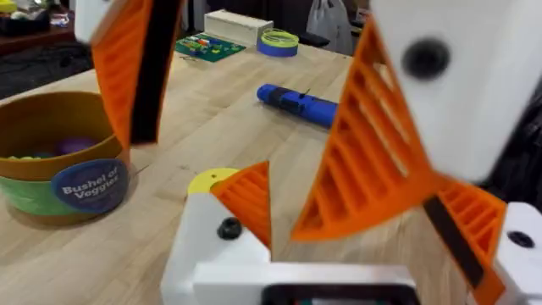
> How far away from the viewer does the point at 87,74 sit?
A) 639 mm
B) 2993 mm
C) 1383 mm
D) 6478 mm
A) 639 mm
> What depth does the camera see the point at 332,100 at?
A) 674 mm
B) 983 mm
A) 674 mm
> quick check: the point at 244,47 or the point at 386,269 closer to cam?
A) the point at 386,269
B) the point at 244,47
A) the point at 386,269
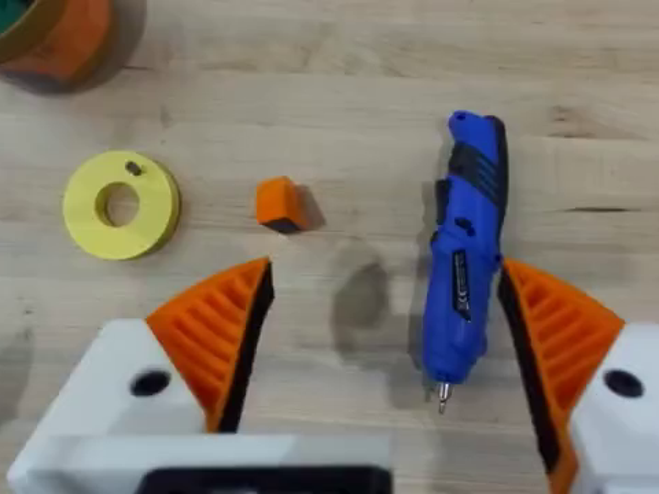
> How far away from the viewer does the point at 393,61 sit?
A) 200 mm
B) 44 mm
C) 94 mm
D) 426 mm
D) 426 mm
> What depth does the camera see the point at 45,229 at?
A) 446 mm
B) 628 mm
A) 446 mm
